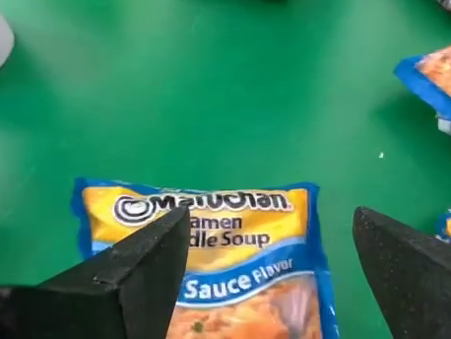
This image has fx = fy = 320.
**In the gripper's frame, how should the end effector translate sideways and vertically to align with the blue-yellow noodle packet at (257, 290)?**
0.4 centimeters to the left, then 5.7 centimeters down.

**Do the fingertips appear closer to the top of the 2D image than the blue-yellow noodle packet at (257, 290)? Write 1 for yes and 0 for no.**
1.

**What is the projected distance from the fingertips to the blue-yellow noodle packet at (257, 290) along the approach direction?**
Around 3.0 centimeters.

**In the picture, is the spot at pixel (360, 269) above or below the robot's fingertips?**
Below.

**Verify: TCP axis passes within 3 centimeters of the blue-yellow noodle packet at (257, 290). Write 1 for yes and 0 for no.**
0

